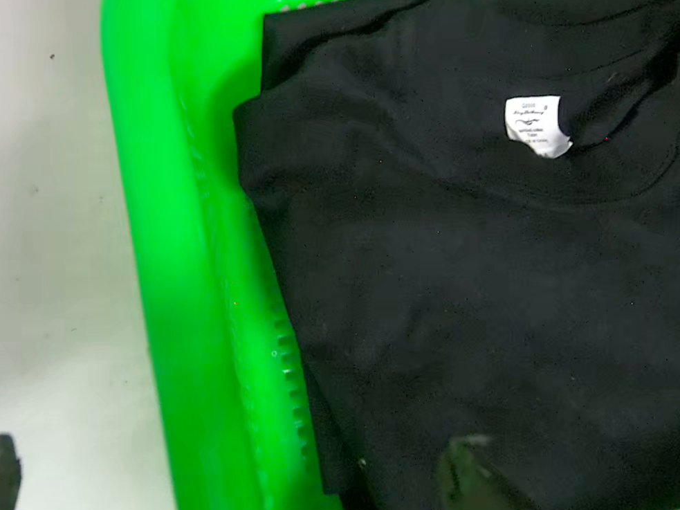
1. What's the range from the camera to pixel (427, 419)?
18.7 cm
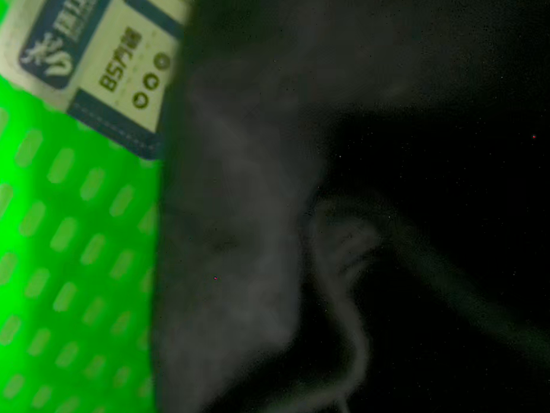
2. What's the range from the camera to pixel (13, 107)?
7.9 cm
